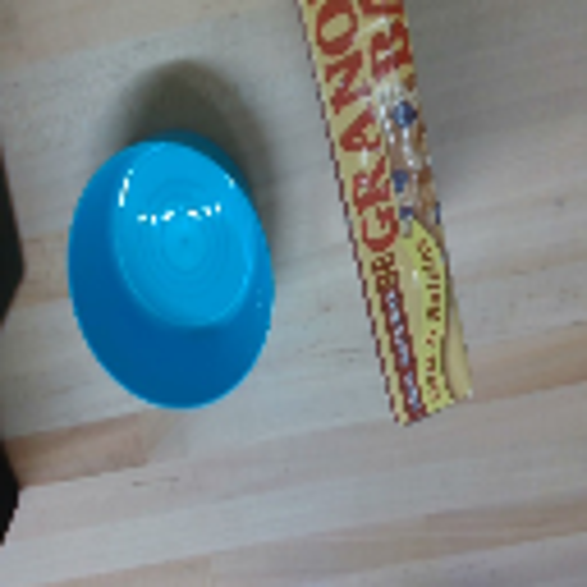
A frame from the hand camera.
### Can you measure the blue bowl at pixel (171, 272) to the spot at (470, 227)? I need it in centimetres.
18.1 centimetres

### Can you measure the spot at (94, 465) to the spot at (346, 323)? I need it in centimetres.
19.2 centimetres

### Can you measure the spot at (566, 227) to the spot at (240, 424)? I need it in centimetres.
22.4 centimetres

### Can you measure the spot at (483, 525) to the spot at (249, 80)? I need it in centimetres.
28.4 centimetres

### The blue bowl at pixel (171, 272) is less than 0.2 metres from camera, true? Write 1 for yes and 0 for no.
0

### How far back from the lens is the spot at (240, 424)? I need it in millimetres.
383 millimetres

